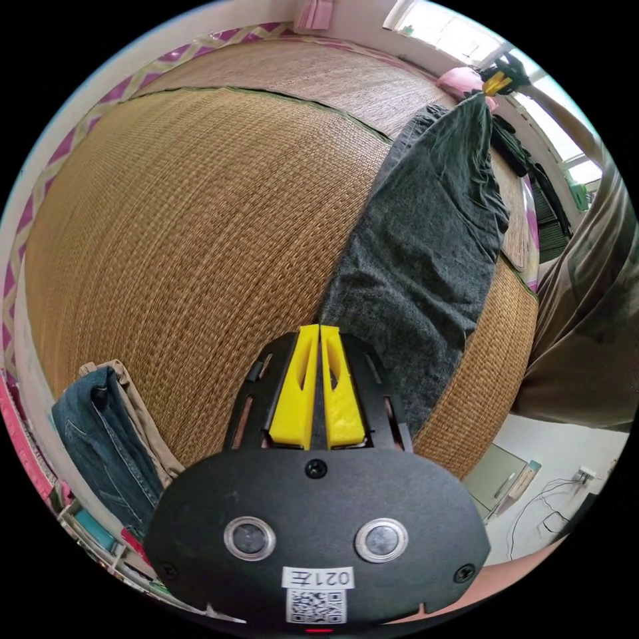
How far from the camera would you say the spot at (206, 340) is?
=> Roughly 255 millimeters.
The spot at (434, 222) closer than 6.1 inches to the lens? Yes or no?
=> No.
